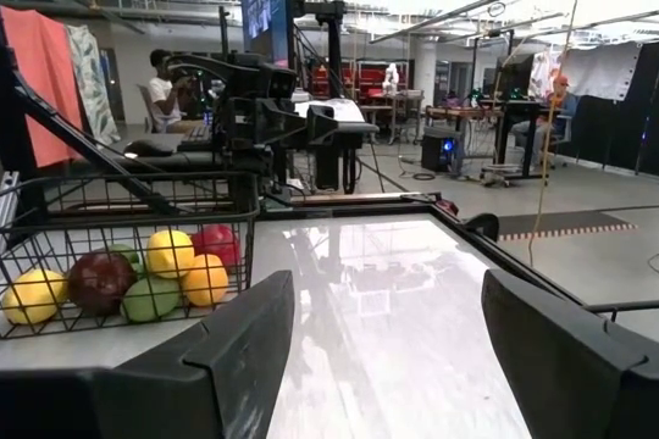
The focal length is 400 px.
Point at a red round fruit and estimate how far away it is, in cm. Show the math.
Location: (100, 276)
Edges: (83, 308), (116, 253)
Size in pixels = √((116 − 83)² + (308 − 253)²) = 64 px
True size ≈ 6.3 cm
Depth = focal length × true size ÷ size in pixels = 400 × 6.3 ÷ 64 = 39.4 cm
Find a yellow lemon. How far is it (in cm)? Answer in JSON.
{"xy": [171, 250], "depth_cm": 40.7}
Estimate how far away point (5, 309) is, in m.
0.383
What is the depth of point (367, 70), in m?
4.680
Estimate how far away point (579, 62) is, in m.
4.713
